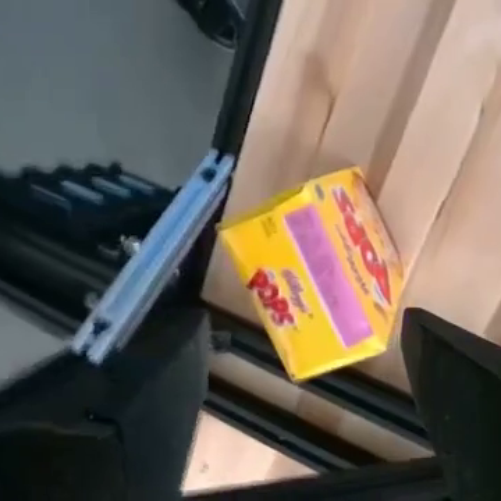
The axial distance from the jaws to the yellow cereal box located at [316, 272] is 60 mm.
